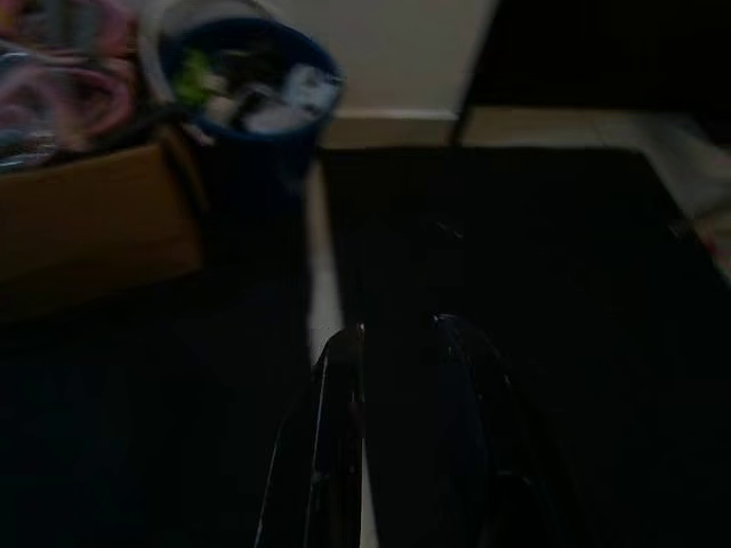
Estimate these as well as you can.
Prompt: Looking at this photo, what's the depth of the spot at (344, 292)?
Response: About 914 millimeters.

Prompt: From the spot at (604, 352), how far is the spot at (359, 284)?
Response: About 491 millimeters.

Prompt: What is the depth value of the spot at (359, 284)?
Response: About 930 millimeters.

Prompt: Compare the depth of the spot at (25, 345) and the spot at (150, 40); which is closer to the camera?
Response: The spot at (150, 40).

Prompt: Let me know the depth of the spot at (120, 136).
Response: About 659 millimeters.

